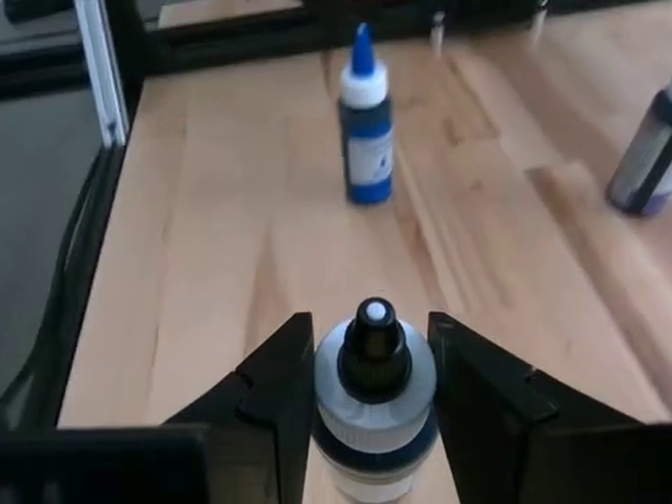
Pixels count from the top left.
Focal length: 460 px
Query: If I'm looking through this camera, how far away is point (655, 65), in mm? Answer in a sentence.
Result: From the lens, point (655, 65) is about 411 mm away.
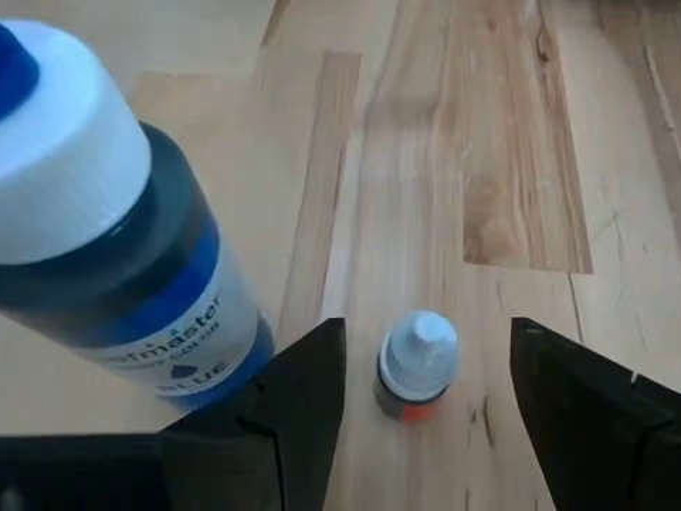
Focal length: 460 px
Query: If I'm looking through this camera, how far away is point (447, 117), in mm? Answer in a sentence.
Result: From the lens, point (447, 117) is about 180 mm away.
